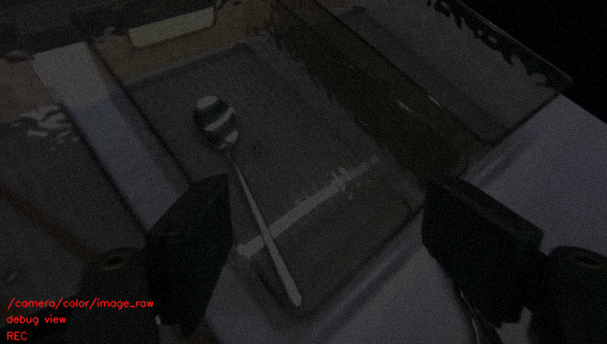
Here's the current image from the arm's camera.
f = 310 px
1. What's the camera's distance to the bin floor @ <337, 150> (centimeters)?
29.0
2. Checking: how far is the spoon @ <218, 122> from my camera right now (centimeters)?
26.6
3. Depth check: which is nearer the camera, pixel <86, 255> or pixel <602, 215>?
pixel <86, 255>
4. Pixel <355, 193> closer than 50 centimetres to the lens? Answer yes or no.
yes
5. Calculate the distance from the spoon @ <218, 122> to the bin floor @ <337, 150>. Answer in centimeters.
10.9
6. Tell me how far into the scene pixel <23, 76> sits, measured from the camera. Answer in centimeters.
23.8
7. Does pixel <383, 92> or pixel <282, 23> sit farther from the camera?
pixel <282, 23>
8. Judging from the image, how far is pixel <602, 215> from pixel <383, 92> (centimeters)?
26.1
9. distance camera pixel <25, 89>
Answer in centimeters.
24.5
